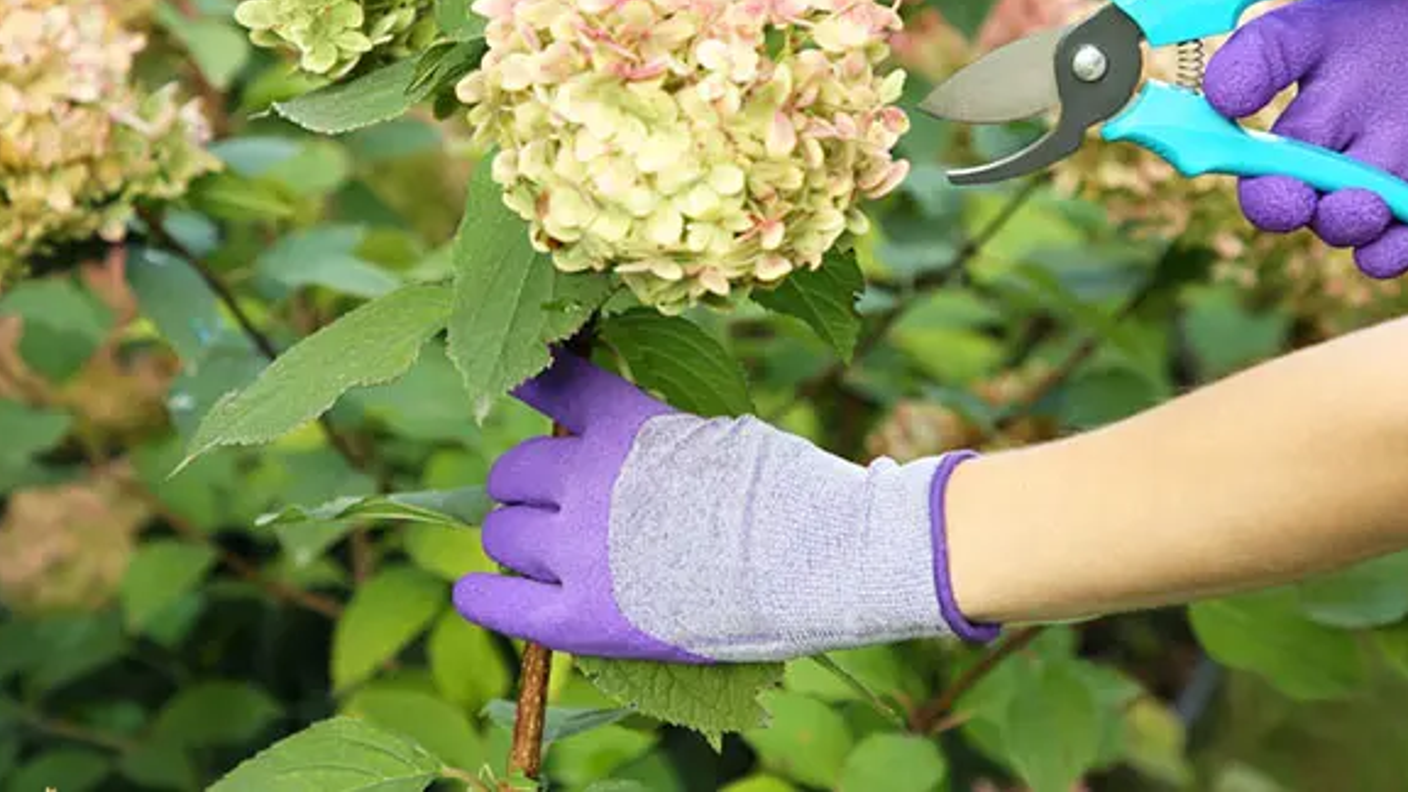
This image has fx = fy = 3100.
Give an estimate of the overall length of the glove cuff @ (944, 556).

~6.5 cm

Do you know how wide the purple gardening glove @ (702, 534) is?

~8.9 cm

